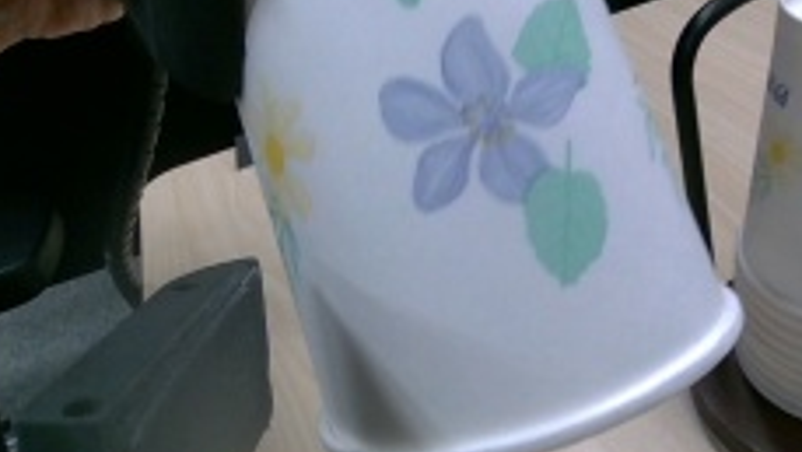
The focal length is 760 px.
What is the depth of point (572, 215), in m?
0.098
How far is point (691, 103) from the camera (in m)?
0.219
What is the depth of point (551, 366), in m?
0.097
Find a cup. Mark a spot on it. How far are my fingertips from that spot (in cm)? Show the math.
Where the fingertips would meet: pixel (552, 295), depth ≈ 11.2 cm
Cup: pixel (516, 306), depth ≈ 9.7 cm
Ahead = object depth - fingertip depth = 9.7 - 11.2 = -1.5 cm
Right of the fingertips ≈ -0.6 cm
Down from the fingertips ≈ 0.0 cm
Distance = √(ahead² + right² + down²) = √((-1.5)² + (-0.6)² + 0.0²) = 1.6 cm
